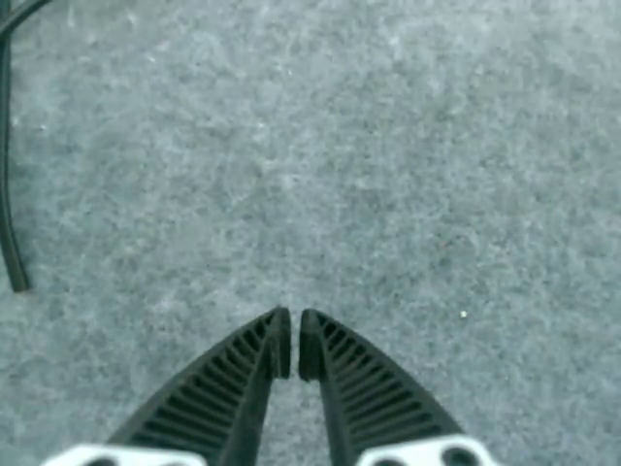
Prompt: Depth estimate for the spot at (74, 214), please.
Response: About 133 mm

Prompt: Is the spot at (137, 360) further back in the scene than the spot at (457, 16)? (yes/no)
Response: No

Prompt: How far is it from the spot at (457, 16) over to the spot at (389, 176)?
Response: About 63 mm

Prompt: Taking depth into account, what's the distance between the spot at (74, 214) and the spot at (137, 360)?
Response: About 48 mm

